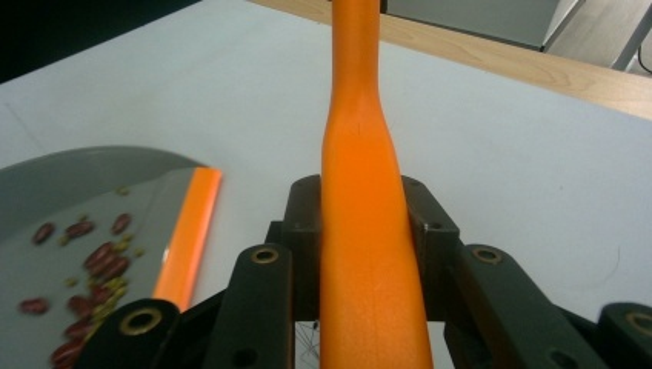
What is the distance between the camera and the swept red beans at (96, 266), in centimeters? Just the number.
19
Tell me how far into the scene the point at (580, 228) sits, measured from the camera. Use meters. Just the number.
0.18
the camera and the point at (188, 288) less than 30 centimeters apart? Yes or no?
yes
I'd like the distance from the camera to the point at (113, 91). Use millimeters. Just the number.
321
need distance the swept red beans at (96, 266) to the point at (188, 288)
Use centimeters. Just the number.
6
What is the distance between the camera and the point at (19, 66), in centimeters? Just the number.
38
